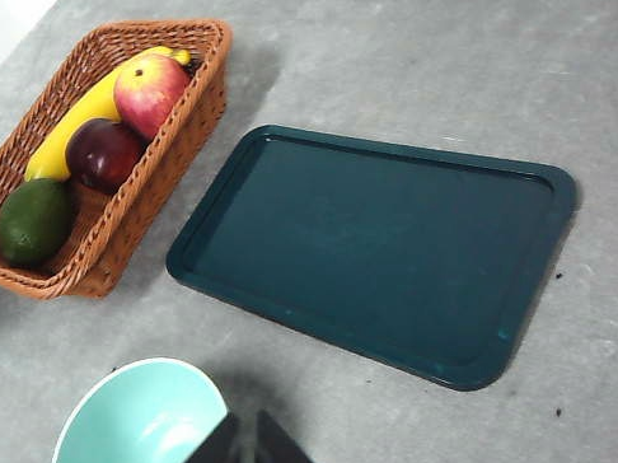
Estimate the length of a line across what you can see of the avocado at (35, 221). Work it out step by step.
Real span ≈ 7.7 cm
Edges: (35, 179), (35, 265)
Span in the image = 265 − 179 = 86 px
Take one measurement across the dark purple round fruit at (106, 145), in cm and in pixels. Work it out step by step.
Real span ≈ 6.2 cm
Edges: (83, 184), (120, 123)
Span in the image = √((120 − 83)² + (184 − 123)²) = 71 px
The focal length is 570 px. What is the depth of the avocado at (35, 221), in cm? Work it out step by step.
Depth = focal length × real span ÷ span in the image = 570 × 7.7 ÷ 86 = 51.0 cm
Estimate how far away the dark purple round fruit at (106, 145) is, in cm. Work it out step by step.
Depth = focal length × real span ÷ span in the image = 570 × 6.2 ÷ 71 = 49.8 cm
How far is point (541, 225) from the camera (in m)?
0.36
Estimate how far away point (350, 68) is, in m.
0.51
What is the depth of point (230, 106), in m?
0.55
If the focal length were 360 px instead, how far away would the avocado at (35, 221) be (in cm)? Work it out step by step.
Depth = focal length × real span ÷ span in the image = 360 × 7.7 ÷ 86 = 32.2 cm
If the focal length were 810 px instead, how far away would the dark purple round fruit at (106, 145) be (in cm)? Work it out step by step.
Depth = focal length × real span ÷ span in the image = 810 × 6.2 ÷ 71 = 70.7 cm
